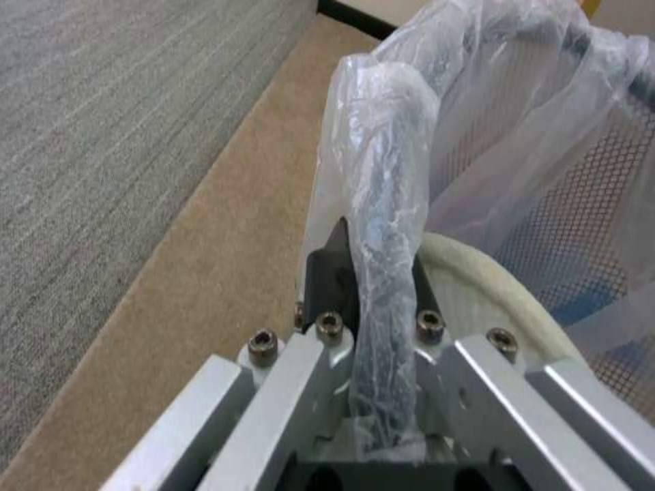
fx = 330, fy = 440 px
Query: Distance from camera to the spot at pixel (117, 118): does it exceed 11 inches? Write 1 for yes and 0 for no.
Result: 1
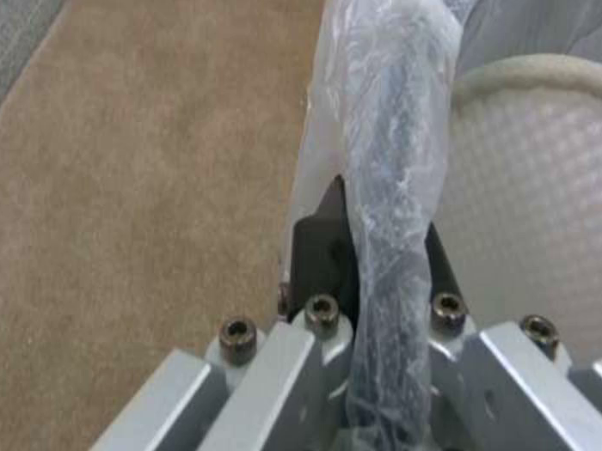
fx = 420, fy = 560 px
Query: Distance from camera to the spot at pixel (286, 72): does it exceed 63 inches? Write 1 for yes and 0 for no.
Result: 0
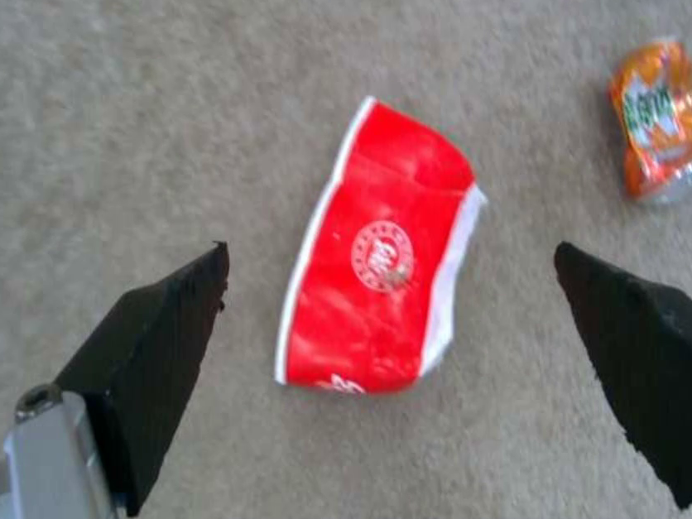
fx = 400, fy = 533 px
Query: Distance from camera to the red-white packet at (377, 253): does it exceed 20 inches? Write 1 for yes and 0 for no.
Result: 0
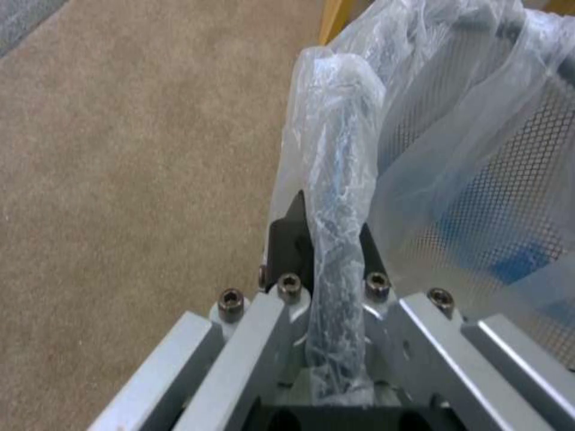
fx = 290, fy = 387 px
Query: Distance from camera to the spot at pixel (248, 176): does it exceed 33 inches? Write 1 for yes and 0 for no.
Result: 0
